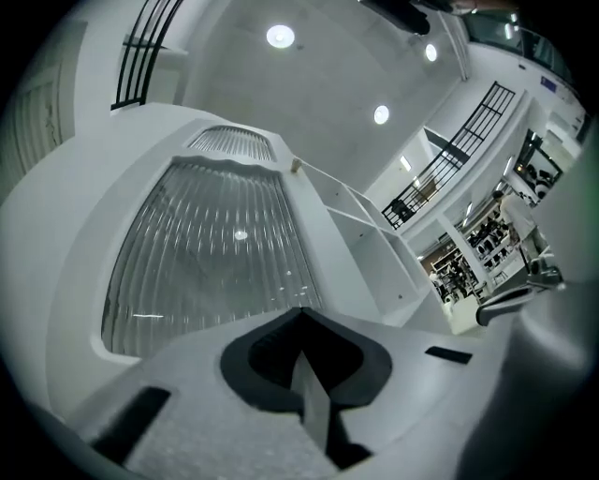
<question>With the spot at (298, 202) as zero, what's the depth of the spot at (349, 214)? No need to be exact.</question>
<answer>453 mm.</answer>
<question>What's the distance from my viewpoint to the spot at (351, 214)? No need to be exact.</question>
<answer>636 mm.</answer>
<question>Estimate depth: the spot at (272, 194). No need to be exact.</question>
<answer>203 mm.</answer>
